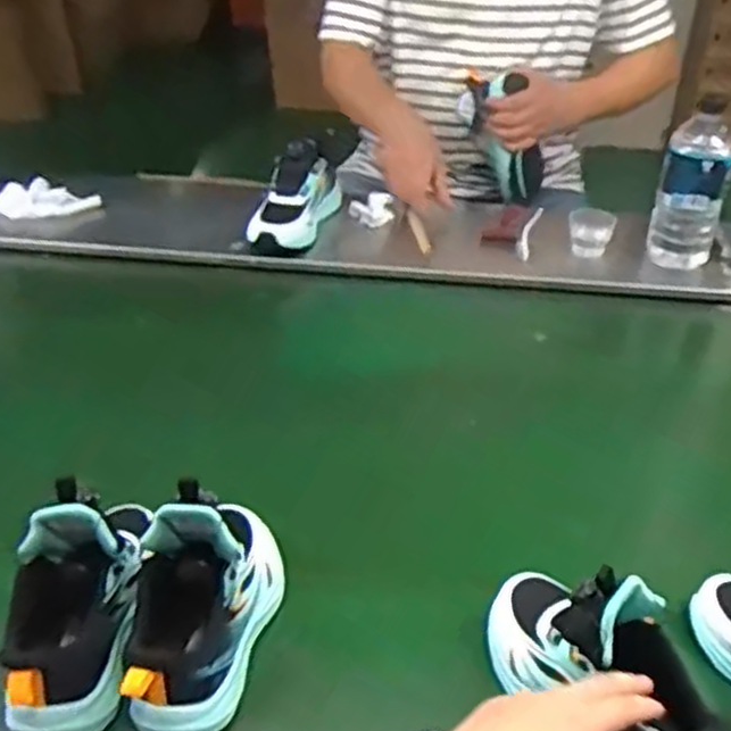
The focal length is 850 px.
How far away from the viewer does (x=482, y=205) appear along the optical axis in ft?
4.75

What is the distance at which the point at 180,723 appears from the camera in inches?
22.33

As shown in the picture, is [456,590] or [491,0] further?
[491,0]

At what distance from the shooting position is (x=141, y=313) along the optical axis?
3.940ft

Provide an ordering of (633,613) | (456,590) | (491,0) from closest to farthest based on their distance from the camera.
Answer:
(633,613) < (456,590) < (491,0)

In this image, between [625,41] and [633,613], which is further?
[625,41]

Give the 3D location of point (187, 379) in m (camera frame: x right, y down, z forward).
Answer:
(-0.243, 0.025, 1.215)

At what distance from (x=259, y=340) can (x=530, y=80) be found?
0.60m

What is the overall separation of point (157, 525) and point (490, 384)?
47.3 centimetres

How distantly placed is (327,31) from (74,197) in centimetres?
48.0

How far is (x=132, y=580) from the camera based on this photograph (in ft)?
2.05

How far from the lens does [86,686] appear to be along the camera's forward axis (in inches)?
23.18

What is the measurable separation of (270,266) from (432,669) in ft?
1.87

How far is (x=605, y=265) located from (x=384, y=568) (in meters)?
0.55

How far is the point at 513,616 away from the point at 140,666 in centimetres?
26.9

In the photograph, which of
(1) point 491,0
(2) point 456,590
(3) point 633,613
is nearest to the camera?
(3) point 633,613

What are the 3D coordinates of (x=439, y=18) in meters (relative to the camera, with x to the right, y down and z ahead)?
(0.123, -0.538, 1.407)

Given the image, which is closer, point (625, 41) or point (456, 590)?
point (456, 590)

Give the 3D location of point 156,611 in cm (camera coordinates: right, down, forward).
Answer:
(-14.9, 17.9, 61.3)

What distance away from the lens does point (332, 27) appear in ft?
4.63

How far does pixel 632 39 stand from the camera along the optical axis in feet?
4.72

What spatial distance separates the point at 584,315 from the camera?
105.9 cm

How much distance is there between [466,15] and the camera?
139.8 centimetres
